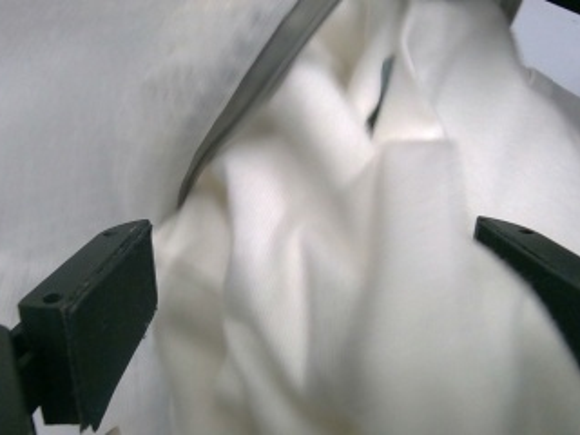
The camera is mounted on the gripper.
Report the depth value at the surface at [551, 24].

~28 cm.

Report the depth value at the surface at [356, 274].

~9 cm.

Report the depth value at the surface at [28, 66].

~20 cm.

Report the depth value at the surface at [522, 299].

~8 cm.

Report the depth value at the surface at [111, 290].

~7 cm.

